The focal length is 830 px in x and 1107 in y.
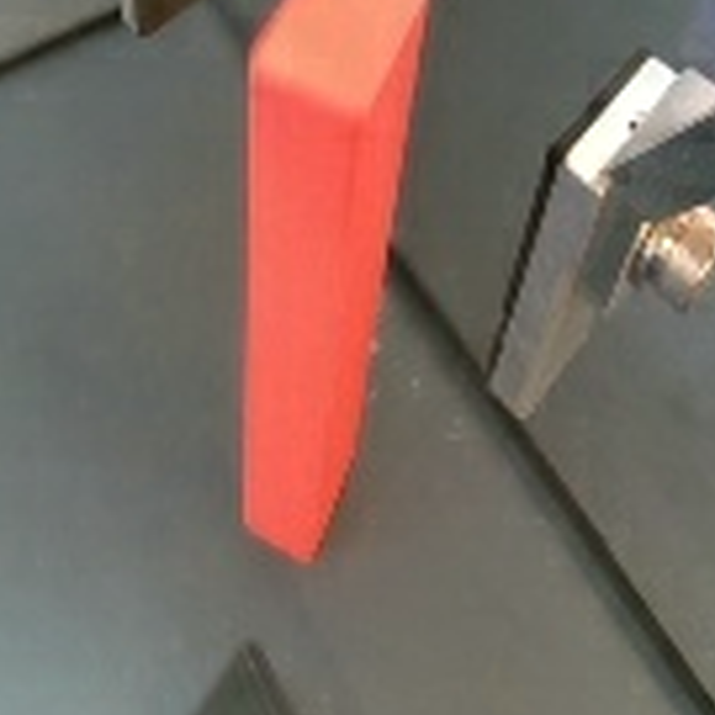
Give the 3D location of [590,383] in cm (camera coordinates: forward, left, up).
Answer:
(29.4, -7.9, -0.6)

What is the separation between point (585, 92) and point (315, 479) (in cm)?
14.7

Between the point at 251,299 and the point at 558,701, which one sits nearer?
the point at 251,299

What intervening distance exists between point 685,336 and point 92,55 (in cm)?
27.5

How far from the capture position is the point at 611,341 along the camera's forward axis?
0.29 m

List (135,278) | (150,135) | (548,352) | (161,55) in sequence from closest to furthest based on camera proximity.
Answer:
(548,352) → (135,278) → (150,135) → (161,55)

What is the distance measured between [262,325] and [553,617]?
13.5 cm

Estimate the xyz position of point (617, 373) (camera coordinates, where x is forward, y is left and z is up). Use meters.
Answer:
(0.290, -0.087, -0.004)

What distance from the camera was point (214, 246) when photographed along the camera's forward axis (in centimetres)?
33.9

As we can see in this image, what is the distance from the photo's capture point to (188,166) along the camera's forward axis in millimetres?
358

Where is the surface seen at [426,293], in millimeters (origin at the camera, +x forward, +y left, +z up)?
(329, -26, 19)

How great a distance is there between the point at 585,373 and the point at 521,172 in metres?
0.06

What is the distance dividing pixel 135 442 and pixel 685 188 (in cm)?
22.9

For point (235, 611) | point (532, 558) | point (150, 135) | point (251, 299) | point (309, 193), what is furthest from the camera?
point (150, 135)

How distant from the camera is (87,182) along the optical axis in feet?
1.14

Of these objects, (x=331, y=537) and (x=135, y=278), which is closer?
(x=331, y=537)

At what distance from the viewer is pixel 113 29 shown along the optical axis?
1.293ft

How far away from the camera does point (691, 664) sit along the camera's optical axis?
0.892 feet

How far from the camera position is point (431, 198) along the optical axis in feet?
1.08

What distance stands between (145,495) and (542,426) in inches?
5.54

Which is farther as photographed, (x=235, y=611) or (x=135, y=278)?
(x=135, y=278)

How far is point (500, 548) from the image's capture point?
29.4cm

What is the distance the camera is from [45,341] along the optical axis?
308mm
